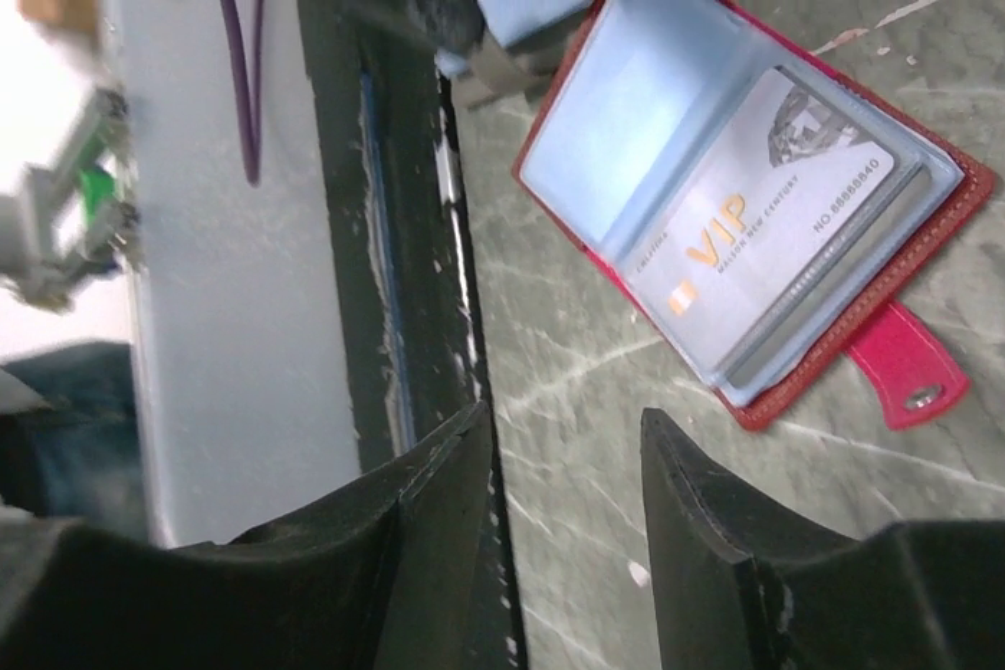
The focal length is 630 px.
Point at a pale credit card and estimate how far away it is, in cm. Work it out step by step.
Location: (788, 171)
Opposite edges: (655, 320), (837, 112)
Apparent size = √((837 − 655)² + (320 − 112)²) = 276 px
True size ≈ 8.7 cm
Distance from the camera = focal length × true size ÷ apparent size = 630 × 8.7 ÷ 276 = 19.9 cm
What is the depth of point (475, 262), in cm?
30.6
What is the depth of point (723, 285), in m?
0.206
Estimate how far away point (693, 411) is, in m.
0.232
